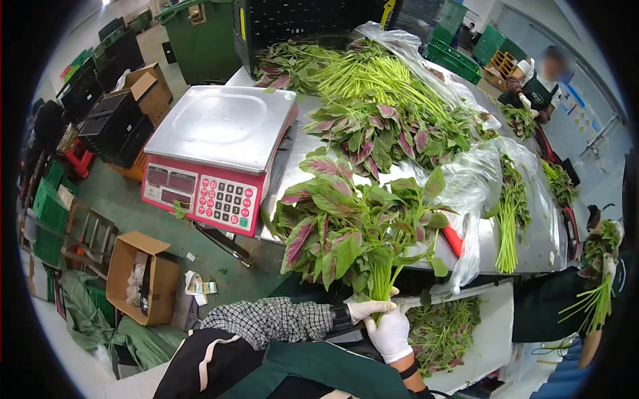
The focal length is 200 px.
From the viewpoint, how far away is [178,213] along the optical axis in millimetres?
327

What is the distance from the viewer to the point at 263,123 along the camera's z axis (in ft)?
1.188

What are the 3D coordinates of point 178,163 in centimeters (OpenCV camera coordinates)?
(-28.9, -7.2, 31.6)

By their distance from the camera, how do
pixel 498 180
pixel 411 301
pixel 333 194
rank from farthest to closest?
pixel 411 301
pixel 498 180
pixel 333 194

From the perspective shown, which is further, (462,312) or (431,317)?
(462,312)

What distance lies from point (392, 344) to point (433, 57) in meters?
2.052

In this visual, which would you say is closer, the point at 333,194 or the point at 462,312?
the point at 333,194

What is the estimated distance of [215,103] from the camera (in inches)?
14.20

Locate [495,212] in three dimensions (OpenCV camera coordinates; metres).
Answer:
(0.498, 0.034, 0.449)

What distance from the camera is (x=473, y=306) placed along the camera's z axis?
2.380 feet

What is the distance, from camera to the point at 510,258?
39.0 centimetres

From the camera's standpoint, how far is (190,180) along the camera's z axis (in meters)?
0.320

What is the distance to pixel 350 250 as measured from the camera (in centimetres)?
27.8

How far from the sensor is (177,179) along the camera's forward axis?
1.049 feet

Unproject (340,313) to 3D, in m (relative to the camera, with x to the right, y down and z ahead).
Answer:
(0.026, 0.210, 0.340)

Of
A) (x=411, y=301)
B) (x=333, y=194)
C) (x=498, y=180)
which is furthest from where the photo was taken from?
(x=411, y=301)

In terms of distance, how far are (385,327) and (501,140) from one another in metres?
0.792

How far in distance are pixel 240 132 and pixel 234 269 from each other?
0.998 metres

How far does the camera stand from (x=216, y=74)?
1307 millimetres

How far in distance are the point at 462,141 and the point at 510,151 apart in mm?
421

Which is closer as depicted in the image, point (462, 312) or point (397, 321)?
point (397, 321)

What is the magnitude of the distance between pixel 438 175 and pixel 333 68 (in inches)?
18.00

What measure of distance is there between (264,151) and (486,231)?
0.596 meters
